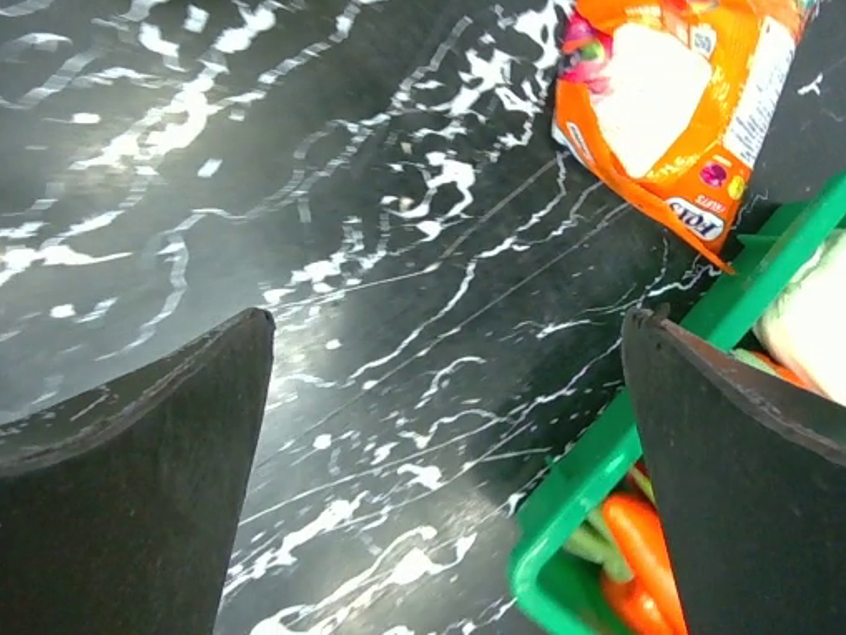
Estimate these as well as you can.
After a horizontal flip of this frame, like a selfie preview, where would the green tray at (552,584) appear: right or left?
a: left b: right
a
Suppose the photo fades out column by column, beginning on the left. Is the orange vegetable at (634,522) gone before the middle of the picture?
a: yes b: no
b
